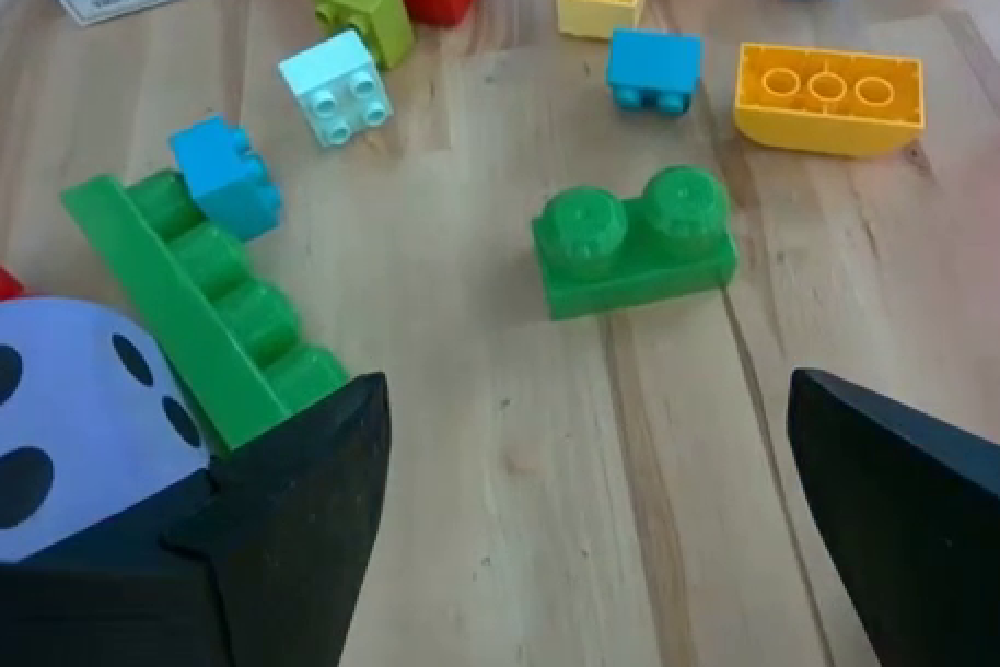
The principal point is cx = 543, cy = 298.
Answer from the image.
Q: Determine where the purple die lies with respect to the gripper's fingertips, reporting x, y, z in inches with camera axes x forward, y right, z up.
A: (1.8, -4.9, -0.4)
